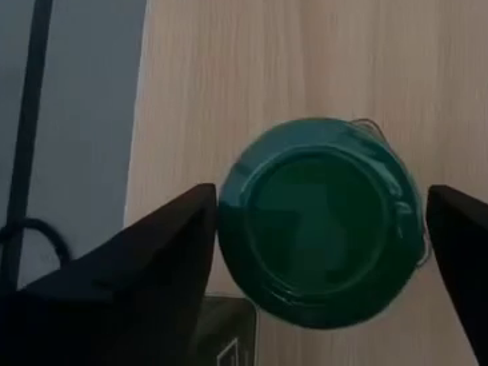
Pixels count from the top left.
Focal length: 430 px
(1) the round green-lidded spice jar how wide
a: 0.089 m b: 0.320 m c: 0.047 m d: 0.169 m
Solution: c
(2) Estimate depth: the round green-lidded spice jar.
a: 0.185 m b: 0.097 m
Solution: b
